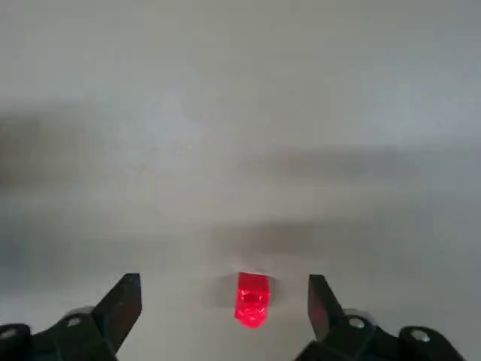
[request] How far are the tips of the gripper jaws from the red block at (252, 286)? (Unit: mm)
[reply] 134
